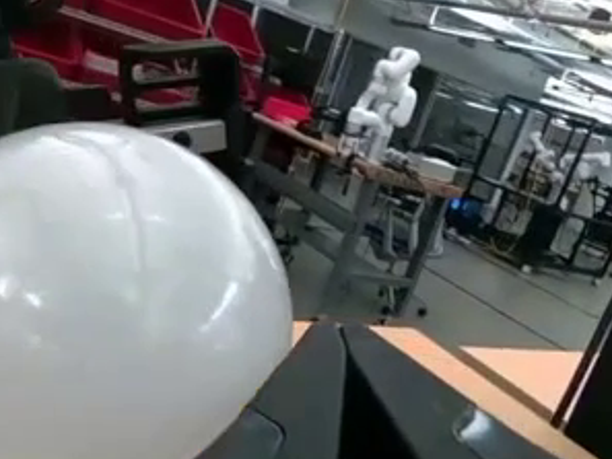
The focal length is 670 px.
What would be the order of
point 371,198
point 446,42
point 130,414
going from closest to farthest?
point 130,414 < point 371,198 < point 446,42

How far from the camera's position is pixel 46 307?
9.0cm

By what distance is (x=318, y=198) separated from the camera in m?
3.575

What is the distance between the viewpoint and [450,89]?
231.17 inches

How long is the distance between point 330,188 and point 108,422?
358.2 centimetres

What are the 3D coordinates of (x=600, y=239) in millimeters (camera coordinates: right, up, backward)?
(2585, -90, -5954)

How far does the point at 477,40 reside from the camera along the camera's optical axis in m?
5.812

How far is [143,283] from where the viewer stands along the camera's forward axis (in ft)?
0.310

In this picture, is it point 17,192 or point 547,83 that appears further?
point 547,83

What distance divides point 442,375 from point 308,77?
3.525 meters

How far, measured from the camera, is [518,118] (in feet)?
19.459

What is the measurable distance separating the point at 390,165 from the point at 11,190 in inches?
133.08

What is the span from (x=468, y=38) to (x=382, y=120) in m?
2.933

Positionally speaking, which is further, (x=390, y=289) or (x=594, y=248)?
(x=594, y=248)

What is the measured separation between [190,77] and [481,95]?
599.8 centimetres

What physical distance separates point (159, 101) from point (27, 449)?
0.487 ft

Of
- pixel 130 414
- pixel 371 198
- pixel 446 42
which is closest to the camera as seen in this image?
pixel 130 414

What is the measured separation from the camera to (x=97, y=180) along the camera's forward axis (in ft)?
0.330

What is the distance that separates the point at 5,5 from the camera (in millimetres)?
194

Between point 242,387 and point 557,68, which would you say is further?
point 557,68

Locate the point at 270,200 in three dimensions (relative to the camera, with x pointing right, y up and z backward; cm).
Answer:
(-22.9, 18.4, -423.3)

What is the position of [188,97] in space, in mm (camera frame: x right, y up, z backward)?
(-39, 44, -221)

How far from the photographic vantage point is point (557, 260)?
19.822 ft
